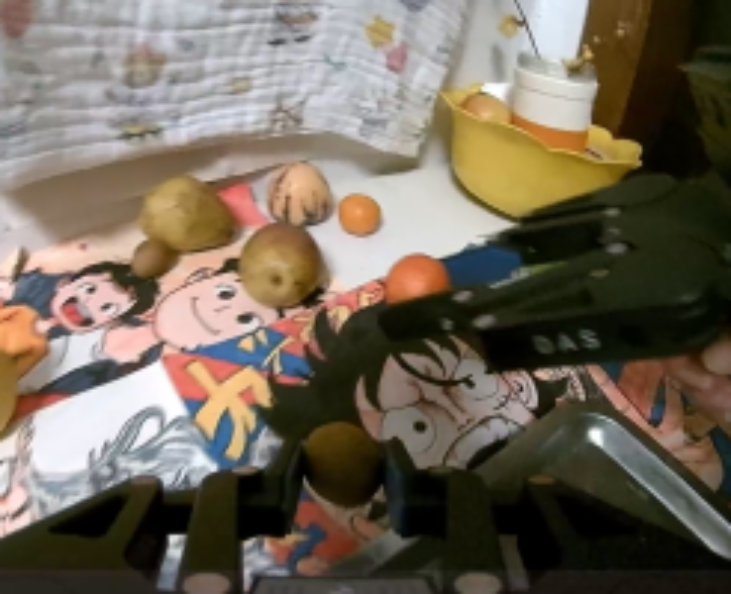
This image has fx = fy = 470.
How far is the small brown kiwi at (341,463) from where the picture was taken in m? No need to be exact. 0.13m
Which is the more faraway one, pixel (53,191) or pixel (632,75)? pixel (632,75)
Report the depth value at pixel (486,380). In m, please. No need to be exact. 0.26m
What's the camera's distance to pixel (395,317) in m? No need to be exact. 0.20m
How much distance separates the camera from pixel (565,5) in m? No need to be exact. 0.46m
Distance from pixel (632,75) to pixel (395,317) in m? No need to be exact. 0.47m
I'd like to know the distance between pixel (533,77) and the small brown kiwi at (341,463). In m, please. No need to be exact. 0.38m
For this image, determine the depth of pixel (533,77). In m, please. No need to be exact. 0.37m
